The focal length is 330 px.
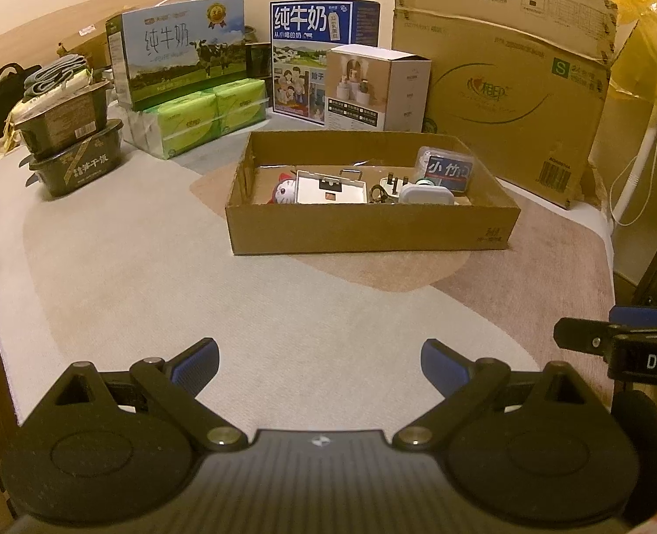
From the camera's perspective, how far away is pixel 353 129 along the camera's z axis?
0.509 metres

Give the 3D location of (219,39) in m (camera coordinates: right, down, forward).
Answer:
(-0.217, -0.456, 0.511)

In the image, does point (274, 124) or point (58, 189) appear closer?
point (58, 189)

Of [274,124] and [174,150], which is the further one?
[274,124]

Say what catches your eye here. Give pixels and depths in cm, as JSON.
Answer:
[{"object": "little cartoon toy", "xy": [284, 192], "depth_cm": 36.6}, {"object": "shallow cardboard tray", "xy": [373, 237], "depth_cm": 34.1}, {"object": "white flat box", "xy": [331, 192], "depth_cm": 37.7}]

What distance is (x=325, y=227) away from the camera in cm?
32.6

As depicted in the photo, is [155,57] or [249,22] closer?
[155,57]

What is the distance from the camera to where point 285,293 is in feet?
1.016

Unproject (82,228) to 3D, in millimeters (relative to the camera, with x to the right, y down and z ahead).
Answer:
(-355, -54, 372)

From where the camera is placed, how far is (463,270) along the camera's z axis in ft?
1.132

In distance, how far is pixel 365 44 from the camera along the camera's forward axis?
0.509 m

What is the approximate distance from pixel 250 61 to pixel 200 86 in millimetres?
170

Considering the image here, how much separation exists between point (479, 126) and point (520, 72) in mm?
130

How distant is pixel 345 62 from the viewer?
1.457 feet

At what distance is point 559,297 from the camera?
0.317 meters

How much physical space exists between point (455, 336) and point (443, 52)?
468mm

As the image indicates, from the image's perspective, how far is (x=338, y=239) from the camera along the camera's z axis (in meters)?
0.339

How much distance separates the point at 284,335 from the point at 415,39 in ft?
1.748
